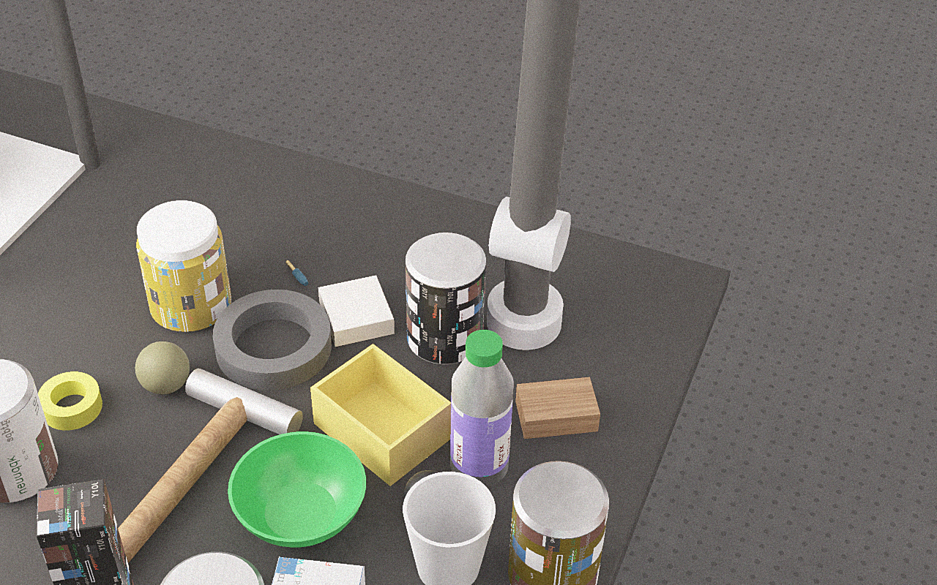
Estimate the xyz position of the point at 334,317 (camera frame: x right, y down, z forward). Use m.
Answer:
(-0.130, 0.024, 1.275)

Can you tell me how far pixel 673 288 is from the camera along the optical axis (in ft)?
4.414

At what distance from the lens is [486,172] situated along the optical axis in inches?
98.04

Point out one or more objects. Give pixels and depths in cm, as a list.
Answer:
- bowl (297, 488): 115.0 cm
- can (443, 295): 119.5 cm

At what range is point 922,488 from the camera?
1.975 metres

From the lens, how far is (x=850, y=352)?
7.129ft

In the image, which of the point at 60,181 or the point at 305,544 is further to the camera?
the point at 60,181

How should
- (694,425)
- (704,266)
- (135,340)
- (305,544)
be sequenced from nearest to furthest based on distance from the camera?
(305,544), (135,340), (704,266), (694,425)

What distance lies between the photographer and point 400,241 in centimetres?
138.9

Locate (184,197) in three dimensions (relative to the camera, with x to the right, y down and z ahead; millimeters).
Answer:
(-308, -104, 1434)

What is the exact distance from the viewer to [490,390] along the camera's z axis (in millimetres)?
1080

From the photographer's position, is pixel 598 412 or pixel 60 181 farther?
pixel 60 181

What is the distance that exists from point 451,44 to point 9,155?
4.776 ft

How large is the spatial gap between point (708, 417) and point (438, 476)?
1077mm

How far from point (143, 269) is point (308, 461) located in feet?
0.837

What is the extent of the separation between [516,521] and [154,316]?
0.461 metres

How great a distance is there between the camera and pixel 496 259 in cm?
137.1

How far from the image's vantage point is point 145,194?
1436mm
